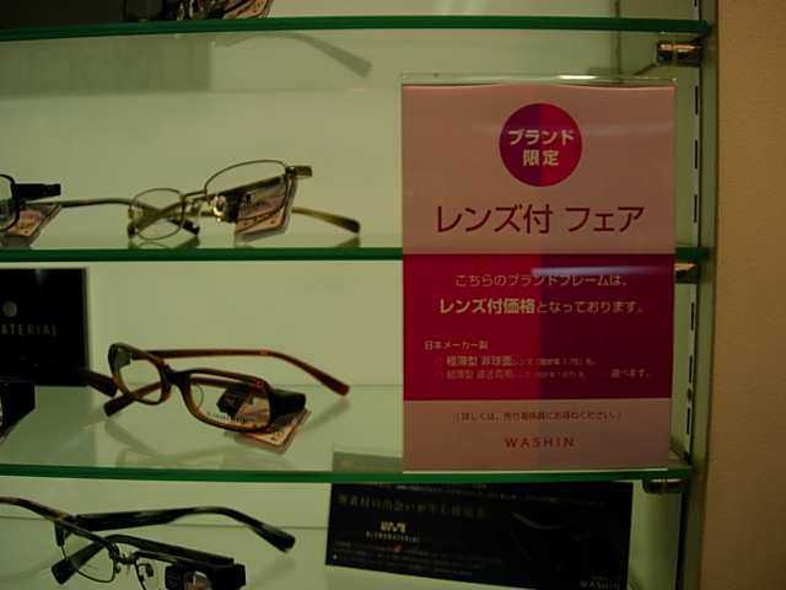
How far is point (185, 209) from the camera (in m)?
0.522
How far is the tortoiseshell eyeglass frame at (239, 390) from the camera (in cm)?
56.5
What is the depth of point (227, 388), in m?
0.537
